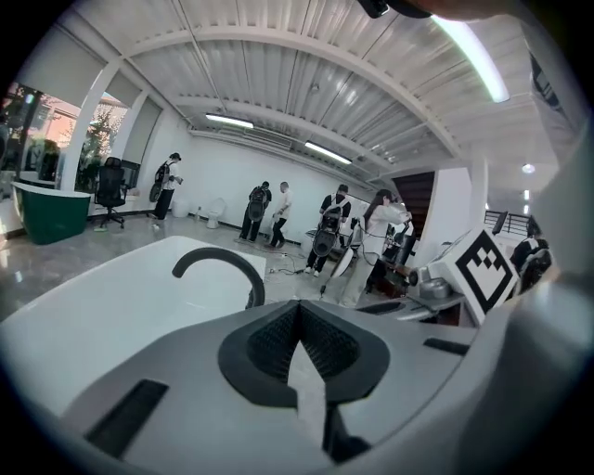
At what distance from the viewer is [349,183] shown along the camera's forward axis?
13.788 feet

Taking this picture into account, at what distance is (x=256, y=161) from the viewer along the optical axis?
364.7 cm

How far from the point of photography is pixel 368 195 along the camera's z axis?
438.7cm

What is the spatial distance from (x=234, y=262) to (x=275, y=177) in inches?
156.42

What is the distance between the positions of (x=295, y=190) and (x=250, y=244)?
2.045 metres

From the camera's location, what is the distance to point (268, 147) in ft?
10.877

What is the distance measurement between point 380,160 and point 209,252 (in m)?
3.671

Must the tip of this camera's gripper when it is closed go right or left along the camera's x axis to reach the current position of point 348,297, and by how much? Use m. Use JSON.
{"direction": "right", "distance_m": 0.643}

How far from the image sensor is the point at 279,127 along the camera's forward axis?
2.804 m

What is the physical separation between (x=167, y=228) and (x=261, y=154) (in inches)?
119.13

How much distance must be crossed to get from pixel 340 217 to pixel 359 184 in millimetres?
2566

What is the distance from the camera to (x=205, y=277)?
0.891 m

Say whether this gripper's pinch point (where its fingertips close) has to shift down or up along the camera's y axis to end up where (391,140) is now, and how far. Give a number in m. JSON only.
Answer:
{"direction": "up", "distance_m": 1.625}

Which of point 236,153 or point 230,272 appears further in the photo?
point 236,153

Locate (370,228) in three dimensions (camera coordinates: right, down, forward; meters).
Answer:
(0.855, -0.059, 1.500)

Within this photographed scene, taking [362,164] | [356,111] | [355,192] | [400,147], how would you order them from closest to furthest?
[356,111]
[400,147]
[362,164]
[355,192]

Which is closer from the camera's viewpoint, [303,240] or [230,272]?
[230,272]

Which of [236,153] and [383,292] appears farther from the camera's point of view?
[236,153]

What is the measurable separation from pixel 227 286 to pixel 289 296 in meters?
0.886

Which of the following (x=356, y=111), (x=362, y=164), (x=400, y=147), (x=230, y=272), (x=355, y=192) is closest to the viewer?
(x=230, y=272)

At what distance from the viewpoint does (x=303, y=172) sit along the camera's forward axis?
3.923m

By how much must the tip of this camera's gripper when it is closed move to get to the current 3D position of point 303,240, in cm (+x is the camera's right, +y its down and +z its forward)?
(19.5, 13.3, 361.7)

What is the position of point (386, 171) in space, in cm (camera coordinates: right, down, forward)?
(226.3, -157.6, 299.8)

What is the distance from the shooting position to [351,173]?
13.234 feet

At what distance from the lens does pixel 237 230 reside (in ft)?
12.382

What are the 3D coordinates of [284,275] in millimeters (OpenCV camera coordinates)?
(-185, 643, 2119)

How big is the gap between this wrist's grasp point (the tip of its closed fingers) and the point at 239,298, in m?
1.022
